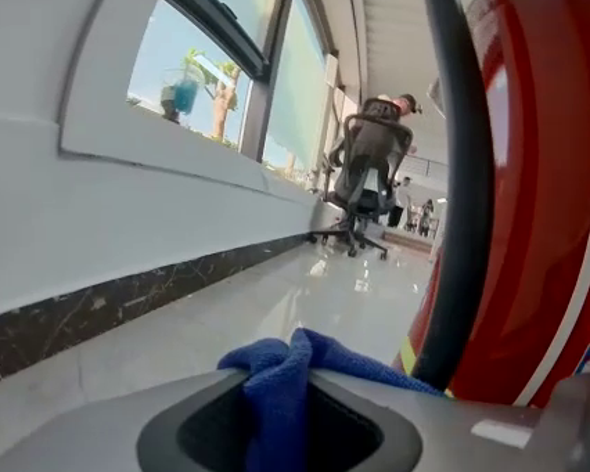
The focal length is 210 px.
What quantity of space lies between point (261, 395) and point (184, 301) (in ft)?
1.482

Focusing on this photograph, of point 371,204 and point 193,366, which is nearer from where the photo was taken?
point 193,366

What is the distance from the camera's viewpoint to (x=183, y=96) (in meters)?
0.374

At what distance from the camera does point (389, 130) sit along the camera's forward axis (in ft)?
4.668

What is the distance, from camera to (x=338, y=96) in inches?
128.93

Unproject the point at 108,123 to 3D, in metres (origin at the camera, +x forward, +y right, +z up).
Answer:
(0.228, -0.267, 0.179)

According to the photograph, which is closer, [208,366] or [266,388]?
[266,388]

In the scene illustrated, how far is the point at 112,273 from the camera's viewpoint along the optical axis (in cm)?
27.5

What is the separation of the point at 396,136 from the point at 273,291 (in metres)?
1.453

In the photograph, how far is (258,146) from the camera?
1166mm

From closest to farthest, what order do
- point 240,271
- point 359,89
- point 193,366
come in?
1. point 193,366
2. point 240,271
3. point 359,89

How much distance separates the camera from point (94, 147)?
21.7cm

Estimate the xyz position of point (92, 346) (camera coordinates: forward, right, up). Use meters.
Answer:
(0.216, -0.326, -0.169)

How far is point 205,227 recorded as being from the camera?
0.508 metres

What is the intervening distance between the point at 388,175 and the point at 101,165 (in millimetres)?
1648

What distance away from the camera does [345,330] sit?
1.588 ft
